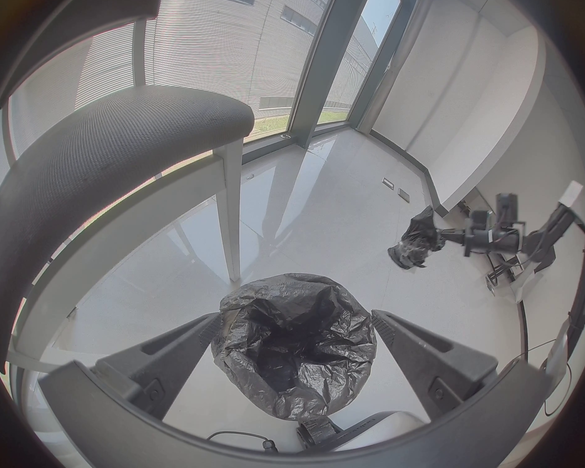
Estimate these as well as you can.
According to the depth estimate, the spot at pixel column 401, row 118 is 70.0 inches from the camera.
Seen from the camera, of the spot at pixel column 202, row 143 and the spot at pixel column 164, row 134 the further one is the spot at pixel column 202, row 143.
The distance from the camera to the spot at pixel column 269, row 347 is 8.8 inches.
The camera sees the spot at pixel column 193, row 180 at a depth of 5.2 inches.
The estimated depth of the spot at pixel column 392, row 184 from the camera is 48.1 inches.
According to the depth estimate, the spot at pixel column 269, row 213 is 25.7 inches from the camera.
